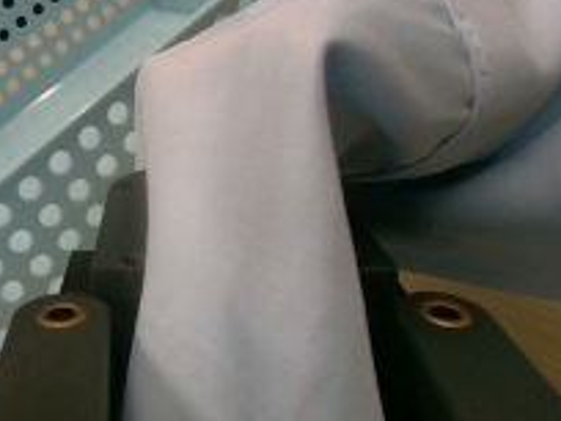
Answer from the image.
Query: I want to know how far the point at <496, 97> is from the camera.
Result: 90 millimeters.
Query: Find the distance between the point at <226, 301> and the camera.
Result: 70 millimeters.
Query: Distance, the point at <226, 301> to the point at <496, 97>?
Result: 49 millimeters.
